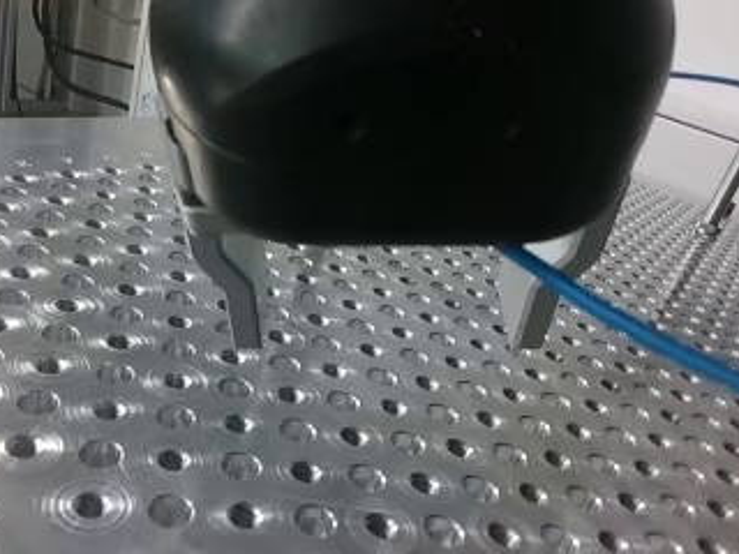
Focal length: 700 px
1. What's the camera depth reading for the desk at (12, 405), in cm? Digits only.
14.2
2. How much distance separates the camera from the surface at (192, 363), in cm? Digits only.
17.5
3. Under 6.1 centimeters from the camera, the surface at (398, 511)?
No.
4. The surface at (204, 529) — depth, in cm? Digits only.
12.7
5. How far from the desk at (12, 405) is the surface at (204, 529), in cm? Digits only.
5.0
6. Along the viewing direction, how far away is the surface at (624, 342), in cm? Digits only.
27.4
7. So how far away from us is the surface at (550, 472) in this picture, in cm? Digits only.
17.9
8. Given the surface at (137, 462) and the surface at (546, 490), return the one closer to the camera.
surface at (137, 462)
